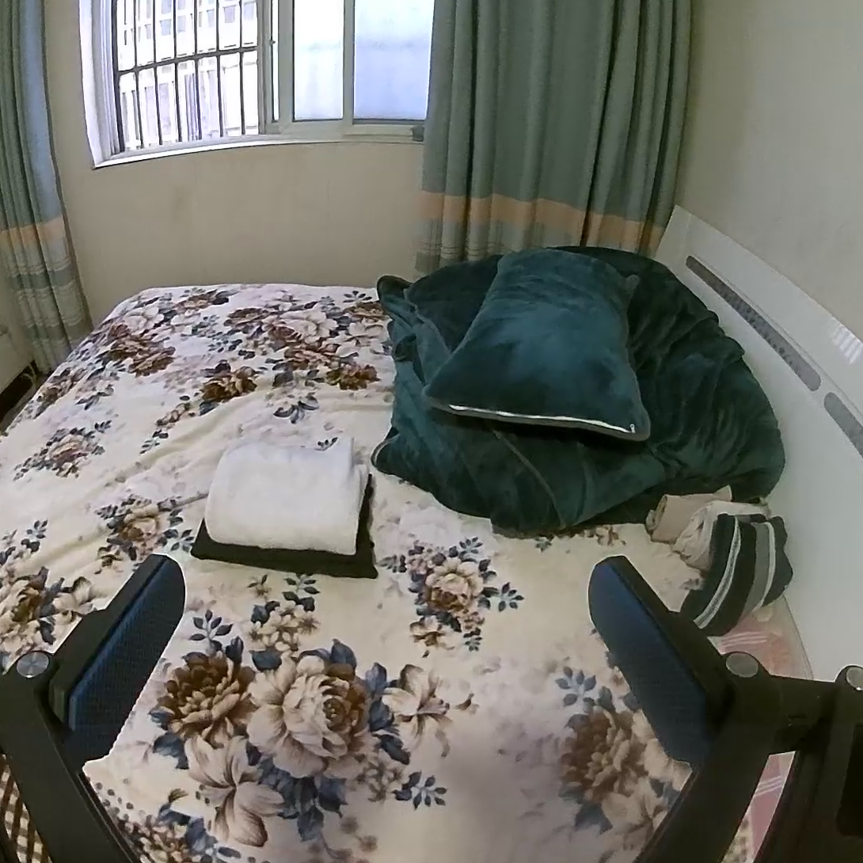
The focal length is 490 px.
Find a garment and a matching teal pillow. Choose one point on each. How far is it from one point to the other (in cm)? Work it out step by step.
Garment: pixel (271, 497), depth ≈ 78.0 cm
Matching teal pillow: pixel (540, 355), depth ≈ 82.6 cm
Offset in the image plane ≈ 52.2 cm
Depth offset = 82.6 - 78.0 = 4.6 cm
Straight-line distance = √(offset in the image plane² + depth offset²) = √(52.2² + 4.6²) = 52.4 cm
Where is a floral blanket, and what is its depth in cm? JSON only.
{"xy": [430, 733], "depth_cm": 56.7}
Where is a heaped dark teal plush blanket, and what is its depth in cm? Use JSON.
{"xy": [531, 480], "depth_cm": 78.2}
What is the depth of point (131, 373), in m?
1.161
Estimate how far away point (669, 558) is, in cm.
77.8
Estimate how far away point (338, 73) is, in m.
1.410
